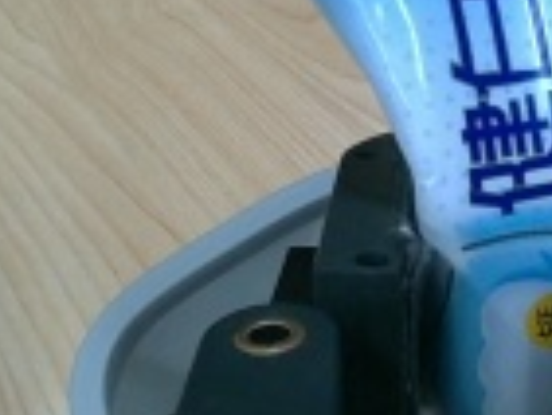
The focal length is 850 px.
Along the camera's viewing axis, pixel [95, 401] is 5.7 inches out.
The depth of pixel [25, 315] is 11.4 inches.
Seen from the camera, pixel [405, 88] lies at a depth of 3.4 inches.
